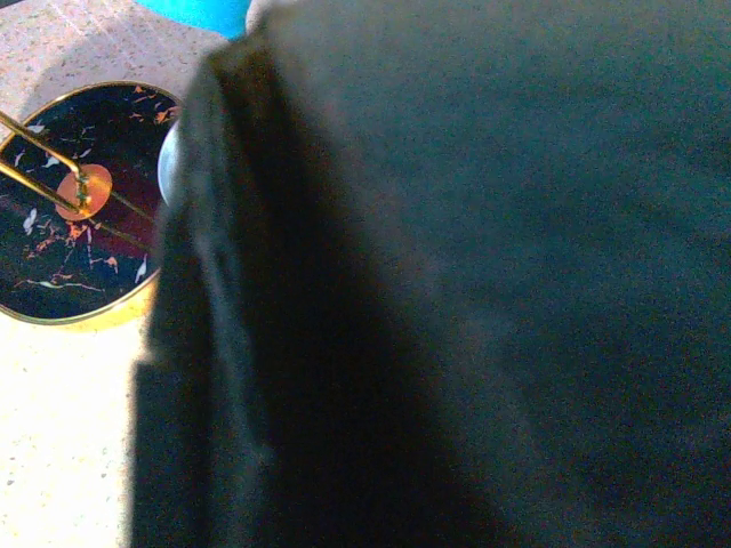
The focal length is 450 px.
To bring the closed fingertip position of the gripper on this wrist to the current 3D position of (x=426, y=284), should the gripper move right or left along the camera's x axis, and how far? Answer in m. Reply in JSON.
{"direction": "right", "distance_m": 0.026}

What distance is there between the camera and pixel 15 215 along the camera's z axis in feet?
0.839

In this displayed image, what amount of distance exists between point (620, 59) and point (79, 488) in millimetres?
355

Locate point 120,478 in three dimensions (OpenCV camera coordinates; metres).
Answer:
(-0.123, 0.103, 0.221)

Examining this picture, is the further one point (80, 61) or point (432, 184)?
point (80, 61)

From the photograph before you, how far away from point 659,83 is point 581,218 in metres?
0.089

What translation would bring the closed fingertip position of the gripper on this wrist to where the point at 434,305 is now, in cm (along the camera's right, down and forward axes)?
(2.9, -2.0, 10.0)

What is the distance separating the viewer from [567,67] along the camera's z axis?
23.0 centimetres

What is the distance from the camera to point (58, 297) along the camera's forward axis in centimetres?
23.4

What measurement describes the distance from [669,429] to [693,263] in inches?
2.88

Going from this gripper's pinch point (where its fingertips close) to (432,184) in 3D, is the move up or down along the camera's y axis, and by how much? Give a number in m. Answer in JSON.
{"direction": "up", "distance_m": 0.077}

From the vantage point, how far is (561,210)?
21.0 centimetres

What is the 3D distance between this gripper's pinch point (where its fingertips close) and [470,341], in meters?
0.102

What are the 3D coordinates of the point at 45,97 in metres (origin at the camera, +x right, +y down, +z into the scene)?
(-0.226, -0.124, 0.310)

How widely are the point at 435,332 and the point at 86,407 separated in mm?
191

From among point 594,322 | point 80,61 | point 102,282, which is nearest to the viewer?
point 594,322

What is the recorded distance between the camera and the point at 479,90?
22.9cm

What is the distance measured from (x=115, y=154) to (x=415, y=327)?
203mm

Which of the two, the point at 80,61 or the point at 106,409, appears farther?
the point at 80,61

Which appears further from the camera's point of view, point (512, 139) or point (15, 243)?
point (15, 243)

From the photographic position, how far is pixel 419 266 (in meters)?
0.200

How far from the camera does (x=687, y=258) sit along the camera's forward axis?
0.193 meters

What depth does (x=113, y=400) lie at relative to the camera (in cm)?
23.4

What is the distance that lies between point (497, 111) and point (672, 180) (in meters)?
0.090

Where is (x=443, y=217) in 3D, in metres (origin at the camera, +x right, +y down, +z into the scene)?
(0.037, -0.026, 0.210)

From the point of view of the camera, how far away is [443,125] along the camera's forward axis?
0.738ft

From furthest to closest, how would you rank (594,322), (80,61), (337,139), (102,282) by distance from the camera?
(80,61)
(102,282)
(337,139)
(594,322)
